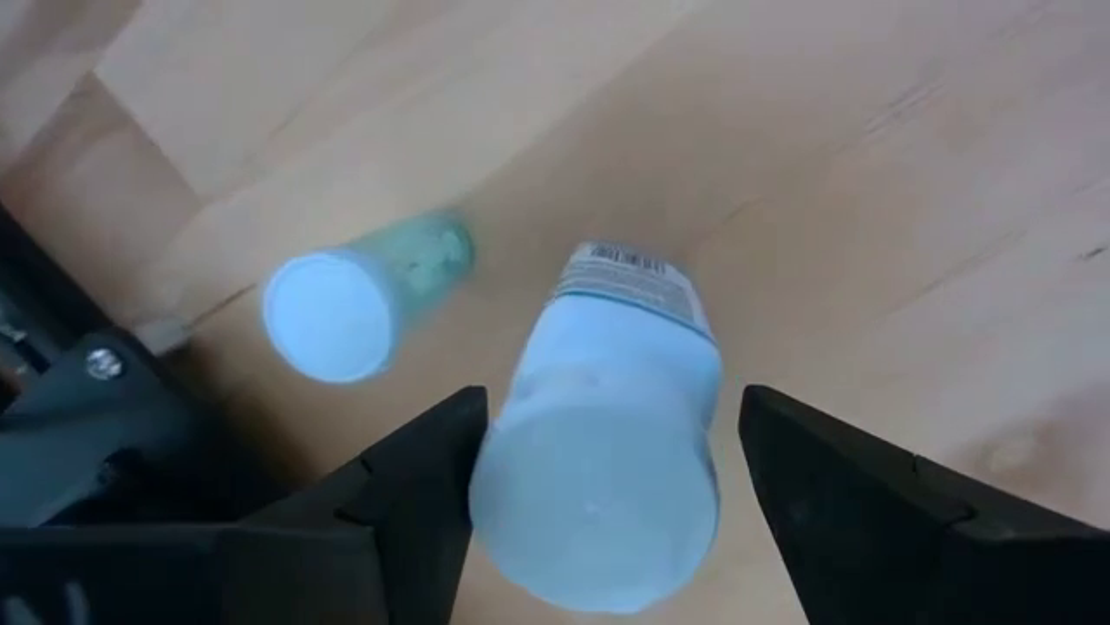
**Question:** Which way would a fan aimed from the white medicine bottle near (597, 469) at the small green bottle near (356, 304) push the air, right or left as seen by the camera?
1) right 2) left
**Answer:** 2

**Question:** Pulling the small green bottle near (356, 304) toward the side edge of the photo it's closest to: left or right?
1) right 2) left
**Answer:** 2

